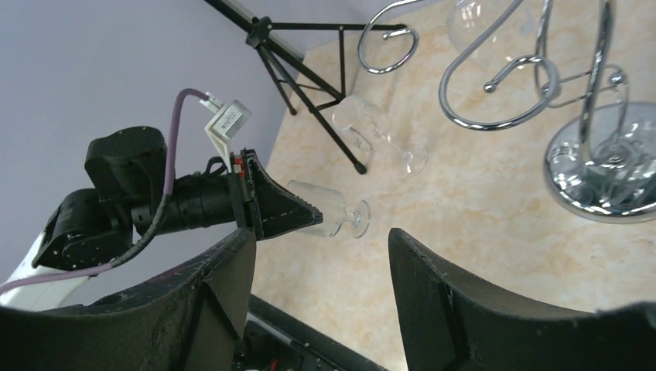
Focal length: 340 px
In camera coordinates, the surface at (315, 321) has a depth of 63.1 cm.
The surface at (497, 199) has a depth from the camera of 47.5 cm.
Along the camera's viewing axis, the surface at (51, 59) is 65.5 cm out.
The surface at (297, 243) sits 74.2 cm from the camera.
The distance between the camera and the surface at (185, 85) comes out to 83.1 cm.
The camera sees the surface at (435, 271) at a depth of 9.3 cm.
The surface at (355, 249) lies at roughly 62.5 cm from the camera.
